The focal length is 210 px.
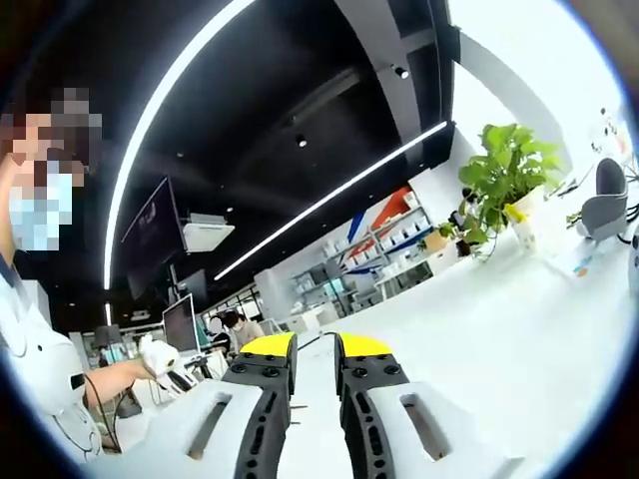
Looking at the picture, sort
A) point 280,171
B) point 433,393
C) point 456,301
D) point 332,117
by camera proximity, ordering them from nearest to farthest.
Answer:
point 433,393
point 456,301
point 332,117
point 280,171

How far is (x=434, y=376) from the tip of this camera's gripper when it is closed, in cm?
20.0

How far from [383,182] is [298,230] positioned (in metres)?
2.329

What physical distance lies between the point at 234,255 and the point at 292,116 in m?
3.665

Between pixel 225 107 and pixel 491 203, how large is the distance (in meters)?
2.433

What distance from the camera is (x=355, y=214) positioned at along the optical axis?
5.447 meters

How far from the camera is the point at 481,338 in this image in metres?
0.206

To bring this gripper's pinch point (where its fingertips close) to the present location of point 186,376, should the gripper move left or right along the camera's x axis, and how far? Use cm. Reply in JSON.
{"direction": "left", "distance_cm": 29.0}

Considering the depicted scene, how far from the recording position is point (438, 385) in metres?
0.173

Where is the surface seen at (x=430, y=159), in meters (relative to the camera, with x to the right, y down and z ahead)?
(2.680, -1.875, 4.187)

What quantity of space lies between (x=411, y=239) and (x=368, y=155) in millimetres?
2156

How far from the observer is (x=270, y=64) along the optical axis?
1.550 metres

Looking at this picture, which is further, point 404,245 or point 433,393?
point 404,245

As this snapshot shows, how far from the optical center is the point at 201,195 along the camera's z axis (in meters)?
2.810

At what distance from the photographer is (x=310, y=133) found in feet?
8.786

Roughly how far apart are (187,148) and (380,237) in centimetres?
436.0

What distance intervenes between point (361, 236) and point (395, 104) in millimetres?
3318

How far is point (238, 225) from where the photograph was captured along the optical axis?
3944 mm

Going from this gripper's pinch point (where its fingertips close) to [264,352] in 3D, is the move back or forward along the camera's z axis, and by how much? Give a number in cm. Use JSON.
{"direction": "back", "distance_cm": 4.6}

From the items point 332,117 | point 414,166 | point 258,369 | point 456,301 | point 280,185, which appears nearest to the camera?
point 258,369

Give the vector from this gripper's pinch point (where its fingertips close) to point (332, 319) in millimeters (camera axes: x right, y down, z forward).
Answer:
(303, 1520, 3756)

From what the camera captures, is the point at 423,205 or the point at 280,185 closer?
the point at 280,185

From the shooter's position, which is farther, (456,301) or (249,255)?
(249,255)

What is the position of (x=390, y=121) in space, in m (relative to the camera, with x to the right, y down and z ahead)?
(1.223, -1.944, 2.942)

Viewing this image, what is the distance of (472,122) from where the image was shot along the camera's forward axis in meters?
2.327

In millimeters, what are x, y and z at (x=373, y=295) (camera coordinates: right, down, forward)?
(1273, 1274, 4470)

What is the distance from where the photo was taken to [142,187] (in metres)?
2.055
